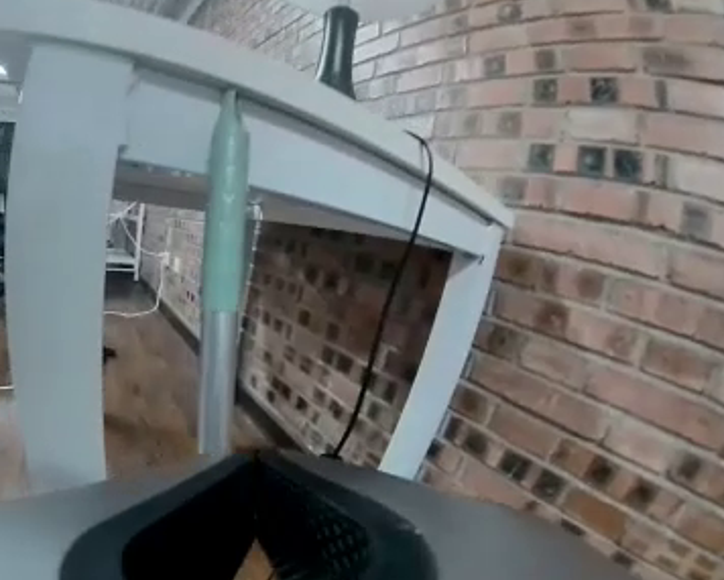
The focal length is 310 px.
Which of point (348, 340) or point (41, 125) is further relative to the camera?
point (348, 340)

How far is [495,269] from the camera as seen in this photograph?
1.779ft

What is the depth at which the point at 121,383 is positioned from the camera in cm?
86.4

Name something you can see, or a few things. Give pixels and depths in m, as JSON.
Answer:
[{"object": "pale teal handle", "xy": [222, 257], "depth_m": 0.128}, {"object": "white table", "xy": [112, 90], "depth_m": 0.093}]

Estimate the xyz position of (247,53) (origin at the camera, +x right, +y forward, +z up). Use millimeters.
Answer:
(-53, 135, 130)

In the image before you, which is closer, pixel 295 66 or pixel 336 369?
pixel 336 369

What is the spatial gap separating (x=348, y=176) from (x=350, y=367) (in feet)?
1.846

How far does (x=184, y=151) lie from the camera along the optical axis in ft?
0.435

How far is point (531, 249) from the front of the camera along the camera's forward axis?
505 millimetres

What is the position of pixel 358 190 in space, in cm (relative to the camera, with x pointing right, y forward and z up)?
(0.0, 23.5, 7.6)

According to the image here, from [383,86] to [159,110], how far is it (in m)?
0.705

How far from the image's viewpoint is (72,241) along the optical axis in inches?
3.71

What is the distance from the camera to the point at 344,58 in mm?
251

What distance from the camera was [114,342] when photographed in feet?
3.685

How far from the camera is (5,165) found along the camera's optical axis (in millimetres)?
1073

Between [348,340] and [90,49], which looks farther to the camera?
[348,340]

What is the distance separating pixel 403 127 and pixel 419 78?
115 mm

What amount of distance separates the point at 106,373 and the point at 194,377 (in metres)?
0.366
